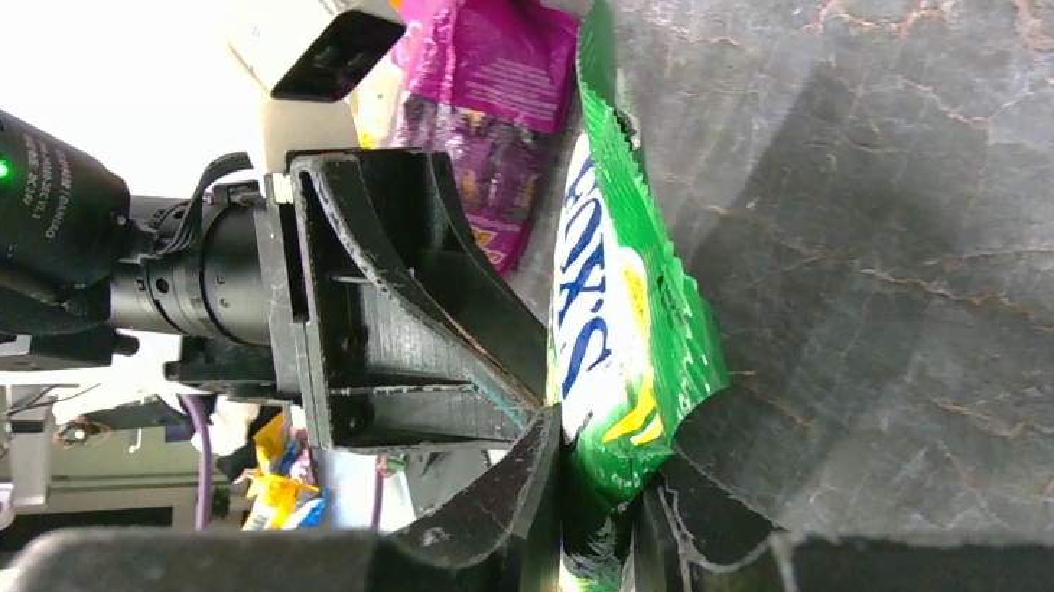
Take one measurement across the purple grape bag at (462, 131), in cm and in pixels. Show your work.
True size ~ 8.4 cm
Edges: (391, 126), (558, 140)
Size in pixels = sqrt((558 - 391)**2 + (140 - 126)**2) = 168 px
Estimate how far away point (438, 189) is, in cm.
24.5
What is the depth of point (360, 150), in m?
0.217
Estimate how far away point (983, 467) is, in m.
0.143
